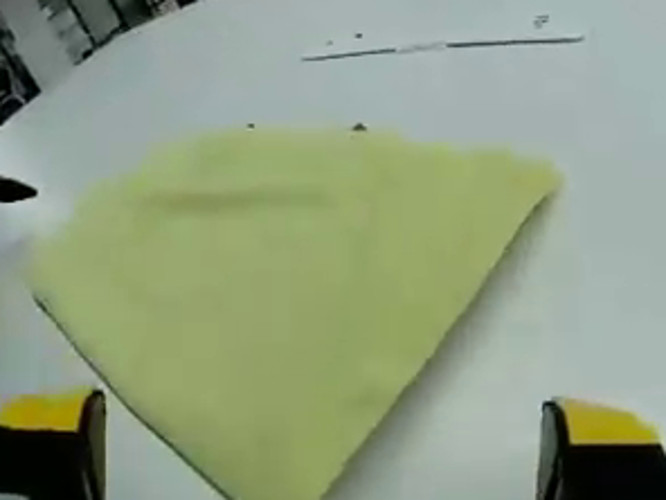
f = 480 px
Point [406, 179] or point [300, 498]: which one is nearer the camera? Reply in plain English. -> Point [300, 498].
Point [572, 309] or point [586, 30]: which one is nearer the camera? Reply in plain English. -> Point [572, 309].
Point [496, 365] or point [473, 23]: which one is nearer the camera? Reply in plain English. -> Point [496, 365].
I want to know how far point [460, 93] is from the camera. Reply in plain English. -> About 31.4 cm.
